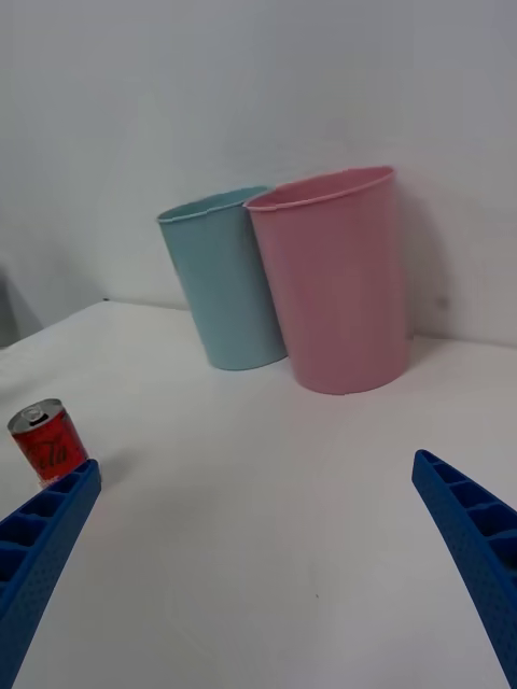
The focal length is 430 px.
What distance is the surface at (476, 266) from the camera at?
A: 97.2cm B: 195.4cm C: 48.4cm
C
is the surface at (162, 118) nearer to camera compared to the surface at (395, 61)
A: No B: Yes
A
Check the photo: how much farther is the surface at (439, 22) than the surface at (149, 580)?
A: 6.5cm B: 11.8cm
A
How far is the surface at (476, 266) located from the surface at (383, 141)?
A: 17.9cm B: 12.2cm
A
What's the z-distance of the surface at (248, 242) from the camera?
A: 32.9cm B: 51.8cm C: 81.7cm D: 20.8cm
B
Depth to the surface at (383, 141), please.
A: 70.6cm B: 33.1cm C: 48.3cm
C
